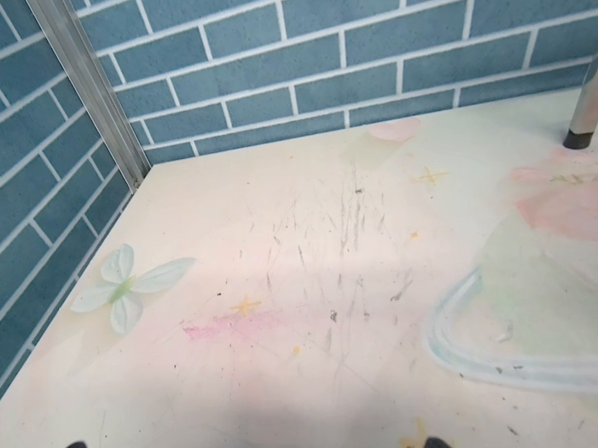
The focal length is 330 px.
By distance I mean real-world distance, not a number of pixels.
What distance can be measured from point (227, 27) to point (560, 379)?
1.392ft

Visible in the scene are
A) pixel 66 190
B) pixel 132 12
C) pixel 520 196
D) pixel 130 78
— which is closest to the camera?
pixel 520 196

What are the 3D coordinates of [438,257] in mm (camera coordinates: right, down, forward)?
(97, 25, 254)

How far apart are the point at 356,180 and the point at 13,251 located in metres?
0.350

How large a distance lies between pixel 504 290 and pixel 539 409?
0.233 ft

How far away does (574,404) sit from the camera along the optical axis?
172 millimetres

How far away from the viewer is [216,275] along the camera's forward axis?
28.2cm

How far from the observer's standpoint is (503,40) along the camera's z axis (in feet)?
1.340

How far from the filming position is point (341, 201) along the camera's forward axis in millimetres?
324

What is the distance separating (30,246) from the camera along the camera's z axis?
0.316m

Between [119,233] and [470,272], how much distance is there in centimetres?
34.9

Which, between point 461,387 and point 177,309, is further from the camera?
point 177,309

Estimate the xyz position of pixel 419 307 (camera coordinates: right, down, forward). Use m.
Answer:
(0.076, 0.052, 0.225)

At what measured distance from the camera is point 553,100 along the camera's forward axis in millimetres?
381

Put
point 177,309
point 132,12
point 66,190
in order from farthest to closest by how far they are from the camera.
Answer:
1. point 132,12
2. point 66,190
3. point 177,309

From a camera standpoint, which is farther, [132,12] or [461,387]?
[132,12]

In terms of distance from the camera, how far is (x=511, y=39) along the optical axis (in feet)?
1.336

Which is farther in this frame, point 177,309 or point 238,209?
point 238,209

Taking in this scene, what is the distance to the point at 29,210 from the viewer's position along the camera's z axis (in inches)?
12.68

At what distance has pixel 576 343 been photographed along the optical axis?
0.193 metres

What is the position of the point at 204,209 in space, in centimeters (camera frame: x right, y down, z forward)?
(-10.8, -1.3, 36.3)

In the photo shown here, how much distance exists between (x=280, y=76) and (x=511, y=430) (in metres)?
0.398

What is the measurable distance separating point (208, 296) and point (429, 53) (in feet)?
1.157
